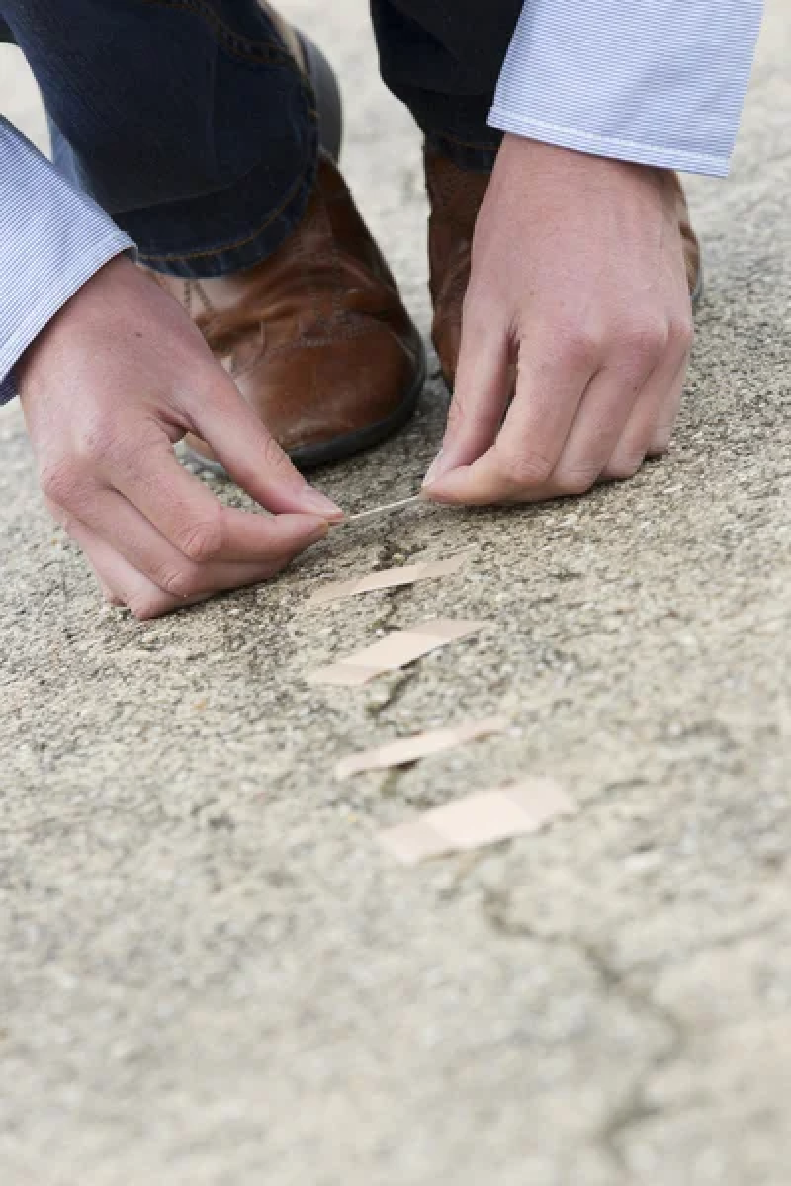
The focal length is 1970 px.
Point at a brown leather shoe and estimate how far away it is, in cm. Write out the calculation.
Pixel: (315, 317)
Edges: (303, 36), (319, 463)
Size in the image = sqrt((319 - 303)^2 + (463 - 36)^2) = 427 px
Actual size ≈ 20.0 cm
Depth = focal length * actual size / size in the image = 1970 * 20.0 / 427 = 92.3 cm
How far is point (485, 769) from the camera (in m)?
0.63
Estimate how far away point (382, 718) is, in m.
0.67
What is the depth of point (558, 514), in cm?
76.8
